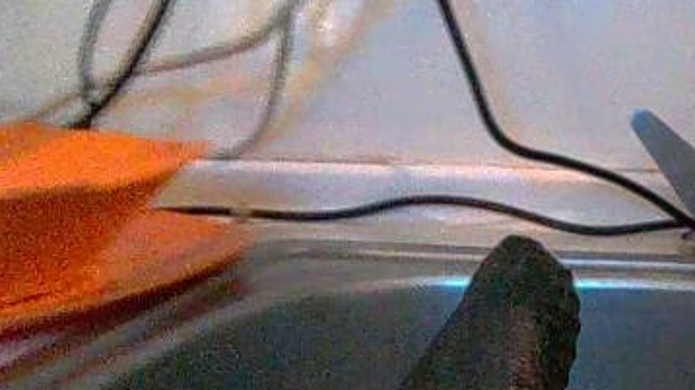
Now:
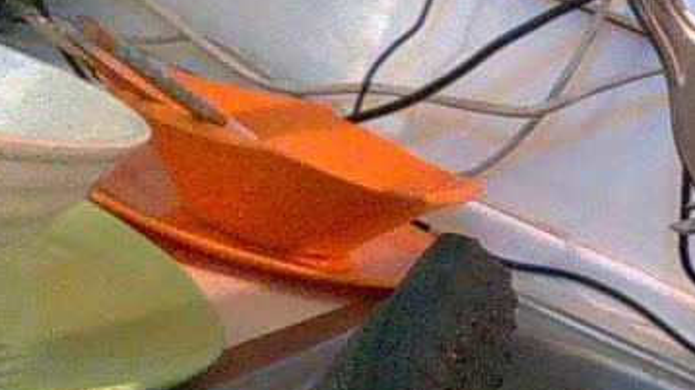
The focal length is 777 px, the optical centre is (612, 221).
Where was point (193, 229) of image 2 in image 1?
out of view
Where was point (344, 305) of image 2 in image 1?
[56, 351]
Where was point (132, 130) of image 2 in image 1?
out of view
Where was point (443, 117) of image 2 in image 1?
[194, 84]
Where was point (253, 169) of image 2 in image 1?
out of view
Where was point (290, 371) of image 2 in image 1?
out of view
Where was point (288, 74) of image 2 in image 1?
[7, 106]
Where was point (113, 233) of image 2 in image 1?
out of view
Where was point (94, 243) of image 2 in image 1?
out of view
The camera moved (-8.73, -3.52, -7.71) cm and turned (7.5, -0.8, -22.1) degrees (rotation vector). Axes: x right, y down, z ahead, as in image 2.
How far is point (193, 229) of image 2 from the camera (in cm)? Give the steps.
In image 1: out of view, so can't triangulate
Depth ≈ 35.4 cm
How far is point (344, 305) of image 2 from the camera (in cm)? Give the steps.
In image 1: (56, 351)
Lens distortion: small
With the camera's turn undone = (56, 351) rotated by (-7.5, 0.8, 22.1) degrees = (38, 233)
Shift in x = 38 − 344 = -306 px
Pixels from centre = 38 − 612 = -574 px
Depth = (focal length × move right − pixels from centre × move ahead) / shift = (777 × (-8.73) − (-574) × (-7.71)) / (-306) = (-6783.21 − 4425.54) / (-306) = -11208.75 / (-306) = 36.6 cm
